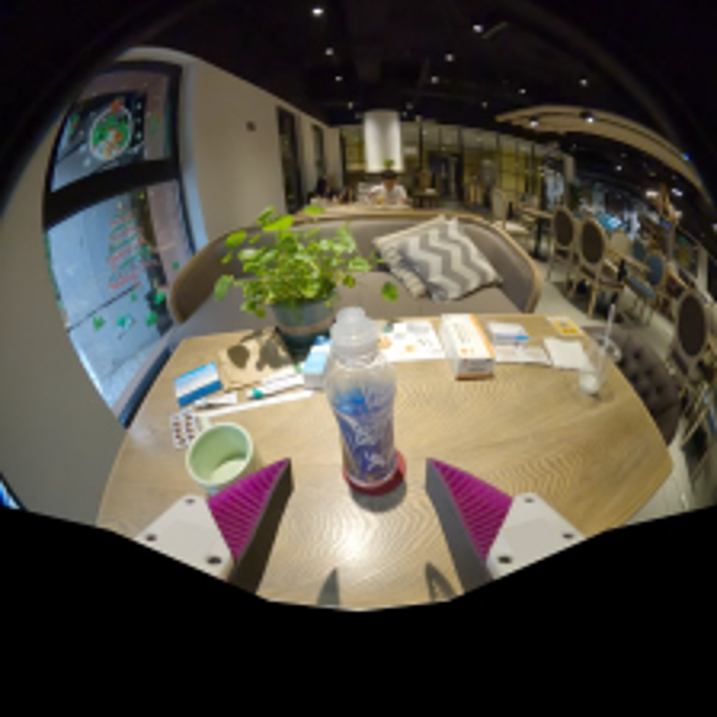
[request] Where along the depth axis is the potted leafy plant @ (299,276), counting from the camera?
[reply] ~491 mm
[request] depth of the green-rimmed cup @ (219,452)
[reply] ~361 mm
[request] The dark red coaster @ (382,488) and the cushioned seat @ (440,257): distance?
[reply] ~1182 mm
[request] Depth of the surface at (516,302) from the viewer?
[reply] ~1195 mm
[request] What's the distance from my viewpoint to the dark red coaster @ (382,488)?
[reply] ~337 mm
